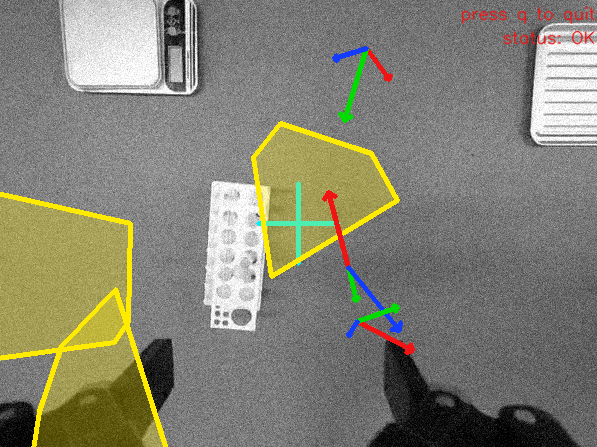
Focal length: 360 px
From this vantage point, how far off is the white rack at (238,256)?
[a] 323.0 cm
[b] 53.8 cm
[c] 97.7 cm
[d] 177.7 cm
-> [b]
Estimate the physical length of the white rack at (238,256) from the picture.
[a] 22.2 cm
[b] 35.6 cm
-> [a]
